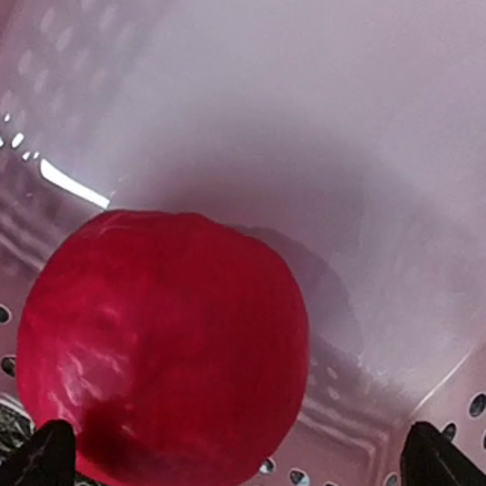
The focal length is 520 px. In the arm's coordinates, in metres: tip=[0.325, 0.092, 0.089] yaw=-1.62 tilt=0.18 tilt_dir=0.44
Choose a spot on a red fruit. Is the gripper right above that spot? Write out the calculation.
Red fruit: at (165, 324)
Spot straight below the gripper: (244, 415)
Gap right in the picture ≈ -0.016 m
Gap up in the picture ≈ 0.021 m
Picture right, in the arm's axes = (cos(yaw), sin(yaw)) = (cos(-1.62), sin(-1.62)) = (-0.049, -0.999)
Picture up, in the arm's axes = (-sin(yaw), cos(yaw)) = (0.999, -0.049)
Move = gap right * picture right + gap up * picture up = -0.016 * (-0.049, -0.999) + 0.021 * (0.999, -0.049) = (0.022, 0.015) m
Target = tip + move = (0.325, 0.092) + (0.022, 0.015) = (0.347, 0.107) m
Distance to move = sqrt(0.022^2 + 0.015^2) = 0.027 m
Lined up (within 0.02 m)? 0.027 >= 0.02, so no
